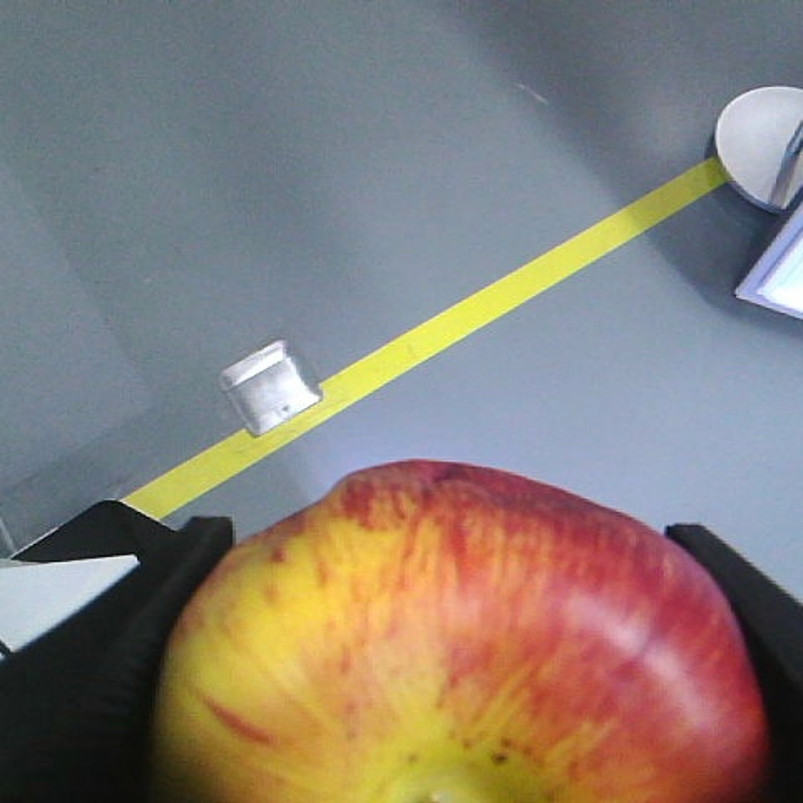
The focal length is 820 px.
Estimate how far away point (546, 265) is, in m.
1.309
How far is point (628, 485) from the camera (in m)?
1.159
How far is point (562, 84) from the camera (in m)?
1.490
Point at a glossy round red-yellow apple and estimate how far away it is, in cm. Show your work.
Pixel: (449, 634)
Opposite edges: (174, 632), (738, 632)
Apparent size = 738 - 174 = 564 px
Actual size ~ 6.2 cm
Distance from the camera = focal length * actual size / apparent size = 820 * 6.2 / 564 = 9.0 cm
